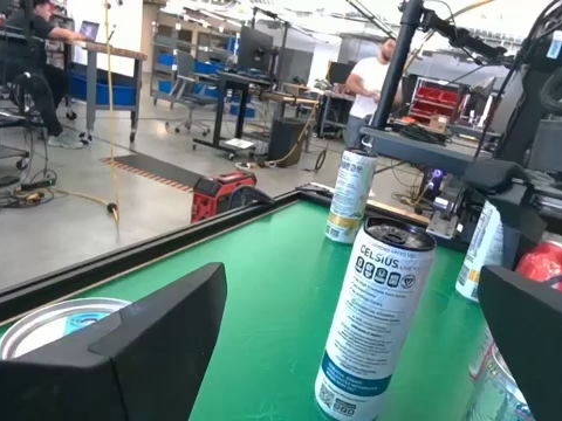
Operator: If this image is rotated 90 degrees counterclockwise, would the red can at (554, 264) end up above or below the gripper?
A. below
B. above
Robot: B.
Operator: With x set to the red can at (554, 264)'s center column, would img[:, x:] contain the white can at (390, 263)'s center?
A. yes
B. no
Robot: B.
